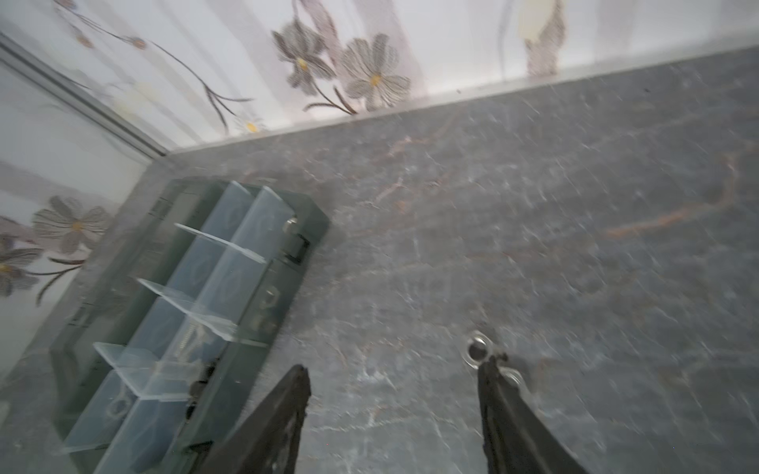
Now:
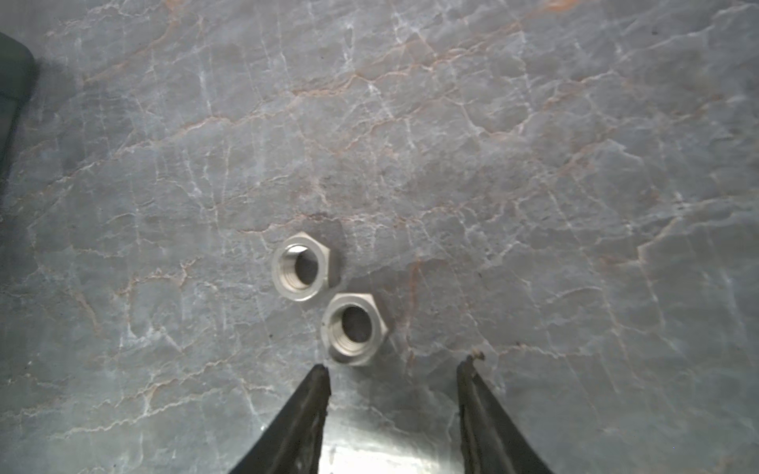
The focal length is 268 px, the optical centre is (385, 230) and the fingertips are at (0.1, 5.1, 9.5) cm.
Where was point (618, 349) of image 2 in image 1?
[679, 434]
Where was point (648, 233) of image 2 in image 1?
[687, 363]
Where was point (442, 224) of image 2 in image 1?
[556, 339]
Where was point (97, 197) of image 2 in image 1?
[353, 294]
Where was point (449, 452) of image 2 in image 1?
out of view
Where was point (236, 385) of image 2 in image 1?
[429, 416]
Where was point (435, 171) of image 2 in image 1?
[550, 309]
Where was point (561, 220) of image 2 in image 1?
[630, 347]
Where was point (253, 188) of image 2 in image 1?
[443, 302]
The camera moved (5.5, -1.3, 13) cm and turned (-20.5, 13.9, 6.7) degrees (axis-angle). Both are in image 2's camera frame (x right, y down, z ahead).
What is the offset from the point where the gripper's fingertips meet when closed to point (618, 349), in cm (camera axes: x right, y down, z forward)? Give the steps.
Same point in image 1: (679, 434)
Lens distortion: small, but non-square pixels can throw off triangulation
Depth by eye ≈ 9.2 cm
Right of the camera ≈ 8.0 cm
Down from the camera ≈ 3.9 cm
From the fingertips = (right, down, depth) - fingertips = (8.0, 3.9, 9.2) - (0.1, 5.1, 9.5) = (7.9, -1.2, -0.3) cm
Is that point where the fingertips would close? no
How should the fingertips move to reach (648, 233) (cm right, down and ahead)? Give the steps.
Same point in image 1: (687, 363)
Lens distortion: small
With the camera's turn undone = (687, 363) rotated by (20.5, -13.9, -6.7) degrees = (560, 221)
Parallax in x = 560 - 648 = -88 px
Pixels from centre = 560 - 385 = 175 px
Depth = (focal length · move right - pixels from centre · move ahead) / parallax = (268 · 5.5 - 175 · 13) / (-88) = (1474 - 2275) / (-88) = -801 / (-88) = 9.1 cm
Right of the camera = (x - centre x) · depth / focal length = (648 - 385) · 9.1 / 268 = 8.9 cm
Down from the camera = (y - centre y) · depth / focal length = (233 - 230) · 9.1 / 268 = 0.1 cm
From the fingertips = (right, down, depth) - fingertips = (8.9, 0.1, 9.1) - (0.1, 5.1, 9.5) = (8.8, -5.0, -0.4) cm
Is that point where the fingertips would close? no
